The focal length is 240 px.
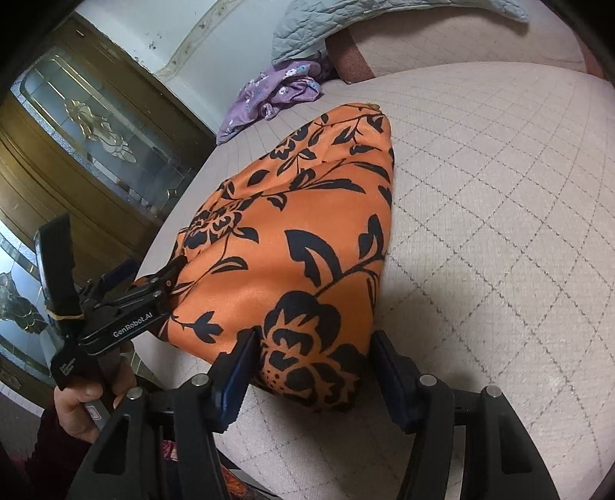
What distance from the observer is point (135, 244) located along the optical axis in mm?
838

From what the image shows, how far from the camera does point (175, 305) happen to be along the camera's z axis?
0.149 meters

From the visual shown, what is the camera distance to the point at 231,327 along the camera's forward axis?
0.120m

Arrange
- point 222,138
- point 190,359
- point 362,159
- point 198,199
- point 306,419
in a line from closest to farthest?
1. point 306,419
2. point 362,159
3. point 190,359
4. point 198,199
5. point 222,138

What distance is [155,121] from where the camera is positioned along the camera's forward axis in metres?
0.817

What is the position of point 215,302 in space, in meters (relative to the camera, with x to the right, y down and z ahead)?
(-0.055, 0.018, 0.127)

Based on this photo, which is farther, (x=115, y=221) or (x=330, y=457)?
(x=115, y=221)

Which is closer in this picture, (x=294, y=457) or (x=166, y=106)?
(x=294, y=457)

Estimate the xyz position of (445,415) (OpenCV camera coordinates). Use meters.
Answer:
(0.041, 0.044, 0.054)

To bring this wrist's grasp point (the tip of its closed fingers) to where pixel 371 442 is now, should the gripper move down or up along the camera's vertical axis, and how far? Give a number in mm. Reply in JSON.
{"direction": "down", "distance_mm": 56}

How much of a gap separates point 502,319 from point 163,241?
25.09 inches

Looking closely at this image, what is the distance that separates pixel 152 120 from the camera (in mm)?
800

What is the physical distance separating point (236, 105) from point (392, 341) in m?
0.827

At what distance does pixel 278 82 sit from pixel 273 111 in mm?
90

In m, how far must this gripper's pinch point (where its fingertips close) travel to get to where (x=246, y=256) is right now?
0.062

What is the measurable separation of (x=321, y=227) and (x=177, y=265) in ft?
0.445

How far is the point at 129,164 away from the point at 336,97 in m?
0.972

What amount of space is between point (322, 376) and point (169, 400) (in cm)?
6.7

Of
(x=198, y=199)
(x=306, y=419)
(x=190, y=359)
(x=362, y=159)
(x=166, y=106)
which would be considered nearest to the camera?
(x=306, y=419)

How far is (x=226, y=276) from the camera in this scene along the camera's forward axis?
137 millimetres

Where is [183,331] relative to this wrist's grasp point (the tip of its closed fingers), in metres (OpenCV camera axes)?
(-0.083, 0.002, 0.002)

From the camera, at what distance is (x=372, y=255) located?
0.424 feet

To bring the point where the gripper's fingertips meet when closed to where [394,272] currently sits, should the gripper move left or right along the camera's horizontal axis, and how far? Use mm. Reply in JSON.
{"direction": "right", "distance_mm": 53}

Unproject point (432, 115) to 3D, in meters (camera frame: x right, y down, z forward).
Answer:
(0.147, -0.188, 0.214)

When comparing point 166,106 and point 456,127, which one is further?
point 166,106

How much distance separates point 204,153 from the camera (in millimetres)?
1076

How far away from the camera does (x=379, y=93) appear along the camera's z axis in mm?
324
